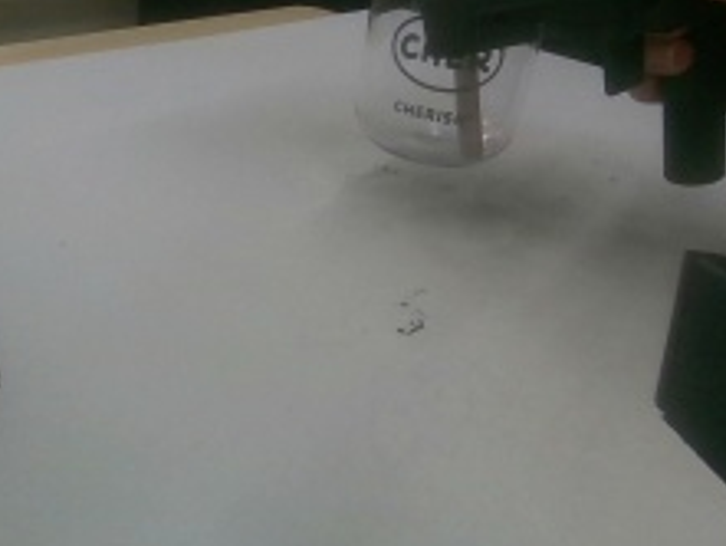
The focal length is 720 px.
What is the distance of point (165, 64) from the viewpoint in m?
0.445

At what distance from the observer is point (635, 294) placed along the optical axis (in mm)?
301

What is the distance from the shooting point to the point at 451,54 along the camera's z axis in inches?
10.40

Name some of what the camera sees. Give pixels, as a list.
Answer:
- clear jar [451,87]

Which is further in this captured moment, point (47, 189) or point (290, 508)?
point (47, 189)

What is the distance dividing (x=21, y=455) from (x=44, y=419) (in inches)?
0.51

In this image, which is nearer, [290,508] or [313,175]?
[290,508]

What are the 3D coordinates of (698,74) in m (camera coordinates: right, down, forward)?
(0.129, -0.078, 0.297)

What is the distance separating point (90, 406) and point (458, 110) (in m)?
0.185

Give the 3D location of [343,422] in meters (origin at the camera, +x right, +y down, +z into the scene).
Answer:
(-0.006, 0.042, 0.207)

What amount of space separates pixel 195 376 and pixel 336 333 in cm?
5.3

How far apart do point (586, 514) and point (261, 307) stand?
0.115 meters

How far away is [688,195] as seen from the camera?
400 millimetres

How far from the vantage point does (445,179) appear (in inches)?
14.33

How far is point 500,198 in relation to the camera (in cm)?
35.8

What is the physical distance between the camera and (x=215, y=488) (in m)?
0.178

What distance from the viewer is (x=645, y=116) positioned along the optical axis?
0.512 m

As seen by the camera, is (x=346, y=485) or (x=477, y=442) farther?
(x=477, y=442)
